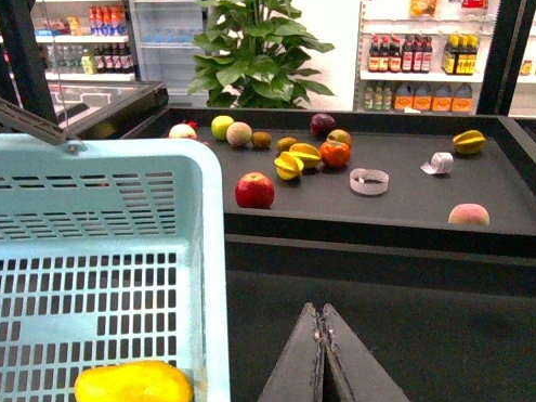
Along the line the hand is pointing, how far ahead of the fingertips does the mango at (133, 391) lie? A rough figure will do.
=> Roughly 8 inches.
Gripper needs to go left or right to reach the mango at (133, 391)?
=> Left.
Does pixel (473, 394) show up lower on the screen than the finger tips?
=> Yes.
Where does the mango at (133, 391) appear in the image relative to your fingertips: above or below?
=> Below.
